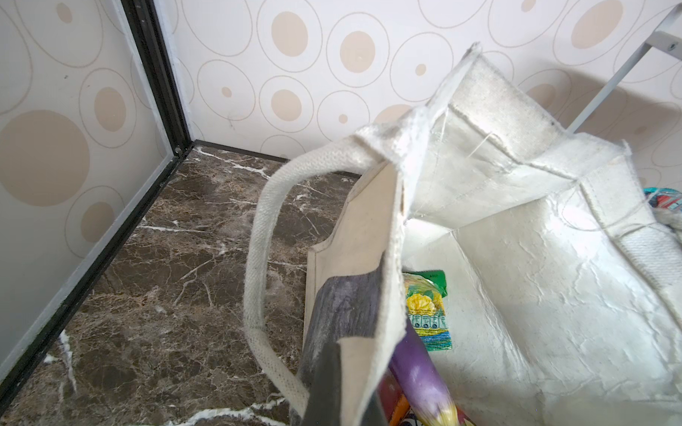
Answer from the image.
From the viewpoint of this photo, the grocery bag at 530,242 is 0.235 meters away.
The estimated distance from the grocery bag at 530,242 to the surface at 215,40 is 0.512 meters.
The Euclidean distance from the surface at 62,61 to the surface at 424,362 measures 0.496 meters.
